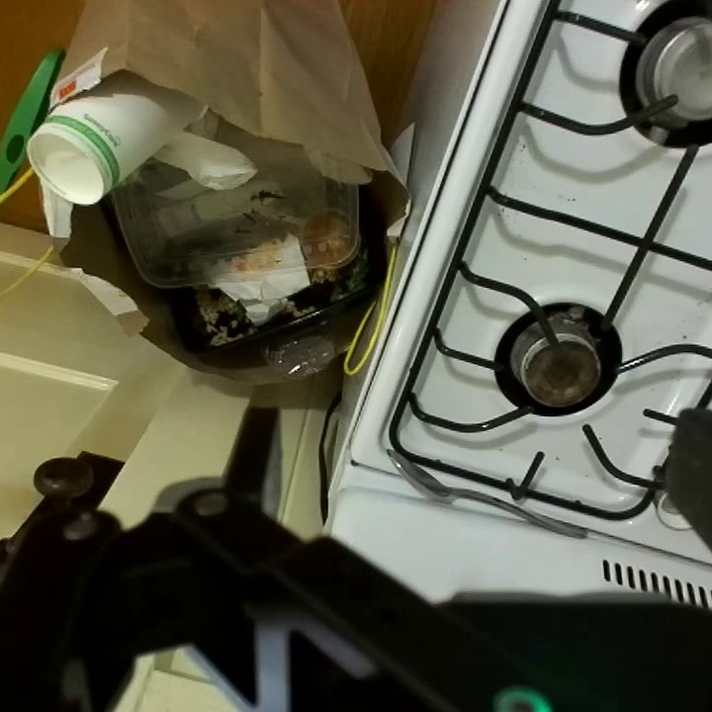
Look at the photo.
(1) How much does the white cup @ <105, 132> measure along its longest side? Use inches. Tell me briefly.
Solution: End to end, the white cup @ <105, 132> spans about 4.6 inches.
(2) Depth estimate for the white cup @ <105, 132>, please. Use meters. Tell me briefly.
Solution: In this image, the depth of the white cup @ <105, 132> is roughly 0.525 meters.
